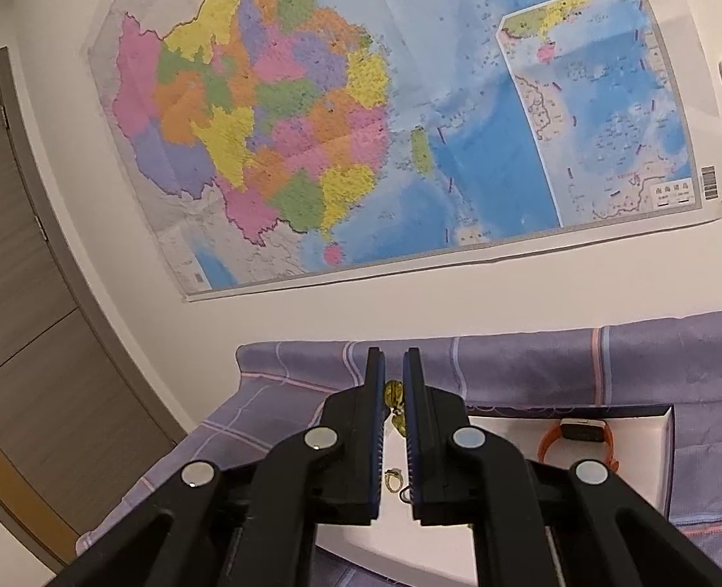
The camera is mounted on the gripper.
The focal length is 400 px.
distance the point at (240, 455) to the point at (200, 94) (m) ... 0.504
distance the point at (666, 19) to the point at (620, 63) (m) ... 0.058
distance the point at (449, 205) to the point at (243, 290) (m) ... 0.434
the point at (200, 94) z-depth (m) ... 0.480
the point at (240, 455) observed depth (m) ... 0.499
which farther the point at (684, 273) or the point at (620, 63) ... point at (684, 273)
